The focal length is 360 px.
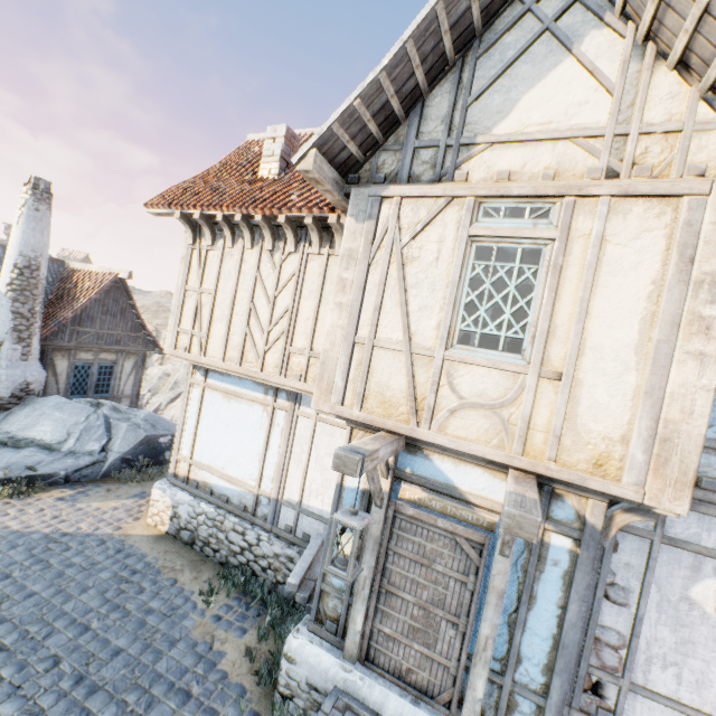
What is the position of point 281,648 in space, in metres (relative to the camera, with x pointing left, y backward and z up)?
(1.19, -5.57, -4.52)

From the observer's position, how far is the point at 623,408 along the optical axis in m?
3.44

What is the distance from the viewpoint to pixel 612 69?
3811 mm

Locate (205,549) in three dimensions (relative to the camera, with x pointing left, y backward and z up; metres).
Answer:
(3.23, -7.57, -4.06)

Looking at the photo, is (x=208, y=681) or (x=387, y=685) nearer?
(x=387, y=685)

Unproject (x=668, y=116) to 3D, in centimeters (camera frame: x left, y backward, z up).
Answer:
(-311, -359, 242)

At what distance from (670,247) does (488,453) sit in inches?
103

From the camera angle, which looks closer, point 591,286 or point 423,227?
point 591,286

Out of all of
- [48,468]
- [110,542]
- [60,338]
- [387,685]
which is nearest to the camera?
[387,685]

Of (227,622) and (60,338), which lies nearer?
(227,622)

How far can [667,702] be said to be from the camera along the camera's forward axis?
4.10 meters

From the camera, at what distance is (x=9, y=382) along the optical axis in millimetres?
10578

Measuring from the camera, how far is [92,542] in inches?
288

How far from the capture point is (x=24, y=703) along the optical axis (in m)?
4.29

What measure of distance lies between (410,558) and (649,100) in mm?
5645

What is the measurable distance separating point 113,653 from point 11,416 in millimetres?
8958

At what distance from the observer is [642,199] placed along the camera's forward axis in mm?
3467

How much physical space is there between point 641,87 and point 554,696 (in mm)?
6313

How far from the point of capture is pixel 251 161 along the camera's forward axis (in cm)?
846

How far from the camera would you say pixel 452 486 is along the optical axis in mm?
4254

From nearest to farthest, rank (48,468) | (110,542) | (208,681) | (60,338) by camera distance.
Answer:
(208,681)
(110,542)
(48,468)
(60,338)

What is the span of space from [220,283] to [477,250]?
5.23 metres

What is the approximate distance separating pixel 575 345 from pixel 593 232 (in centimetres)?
115
